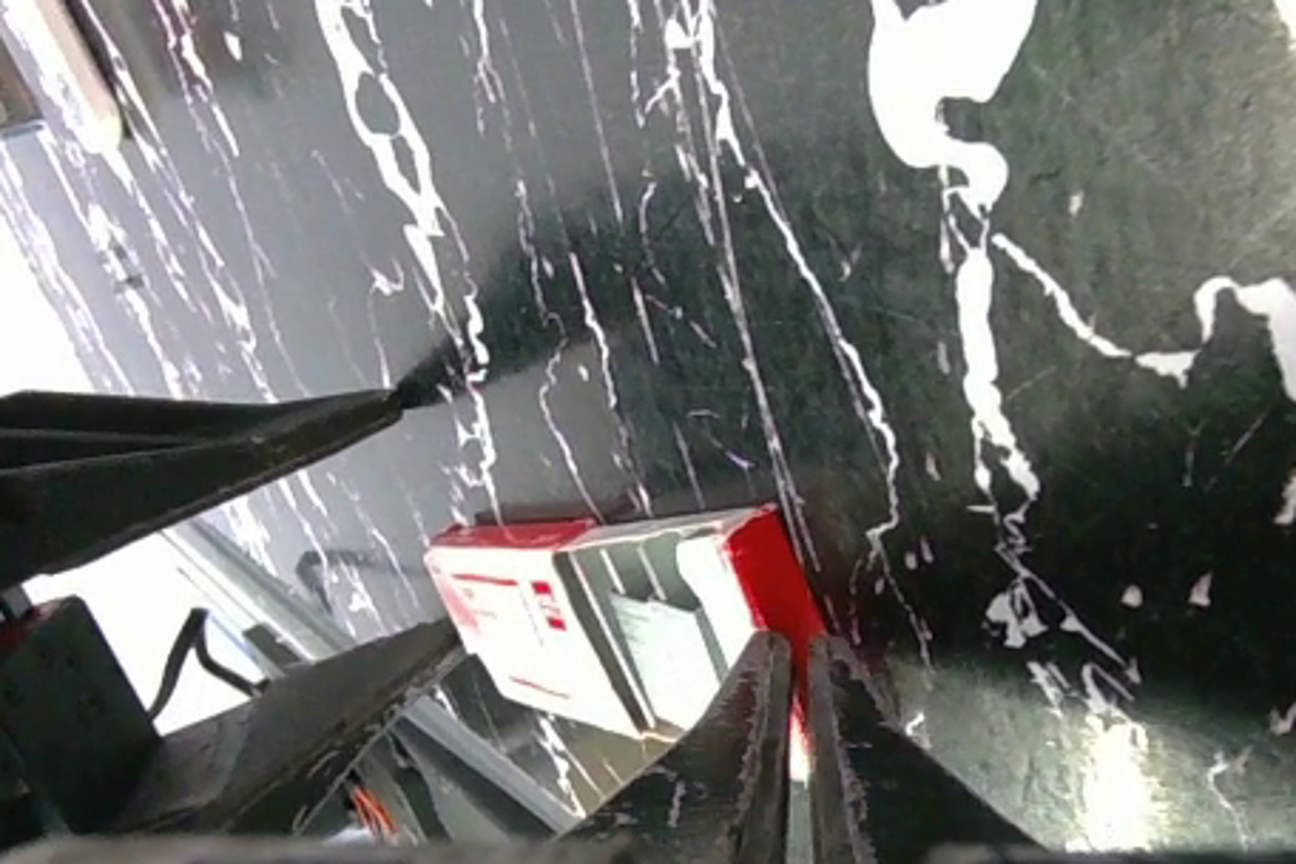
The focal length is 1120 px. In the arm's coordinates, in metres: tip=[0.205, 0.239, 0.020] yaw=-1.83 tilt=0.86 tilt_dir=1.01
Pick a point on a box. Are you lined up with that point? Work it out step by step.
Box: pixel (612, 626)
Where the gripper would land if lowered straight down: (851, 631)
Gap right in the picture ≈ -0.047 m
Gap up in the picture ≈ -0.023 m
Picture right, in the arm's axes = (cos(yaw), sin(yaw)) = (cos(-1.83), sin(-1.83)) = (-0.256, -0.967)
Picture up, in the arm's axes = (-sin(yaw), cos(yaw)) = (0.967, -0.256)
Move = gap right × picture right + gap up × picture up = -0.047 × (-0.256, -0.967) + (-0.023) × (0.967, -0.256) = (-0.010, 0.051) m
New position = tip + move = (0.205, 0.239) + (-0.010, 0.051) = (0.195, 0.290) m
Distance to move = √((-0.010)² + 0.051²) = 0.052 m
Lined up (within 0.02 m)? 0.052 ≥ 0.02, so no
